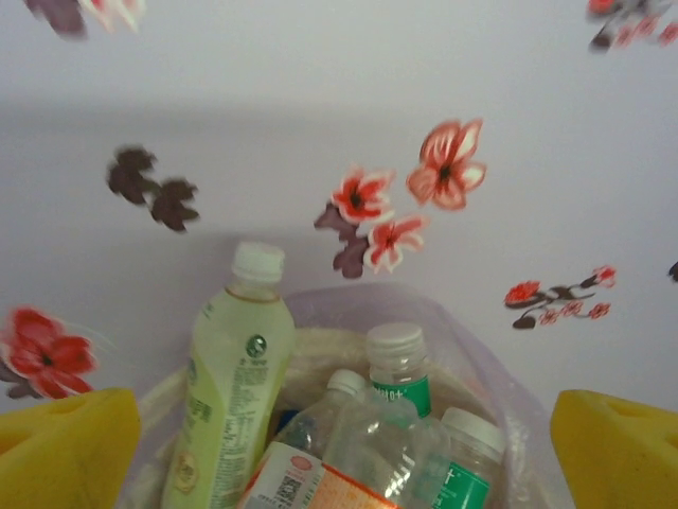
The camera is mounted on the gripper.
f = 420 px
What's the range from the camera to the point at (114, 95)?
About 9.4 in
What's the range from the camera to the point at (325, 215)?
About 12.1 in
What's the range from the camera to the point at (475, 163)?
About 11.7 in
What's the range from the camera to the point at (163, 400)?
About 10.7 in
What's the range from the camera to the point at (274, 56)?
About 9.4 in
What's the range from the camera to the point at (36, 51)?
About 8.7 in
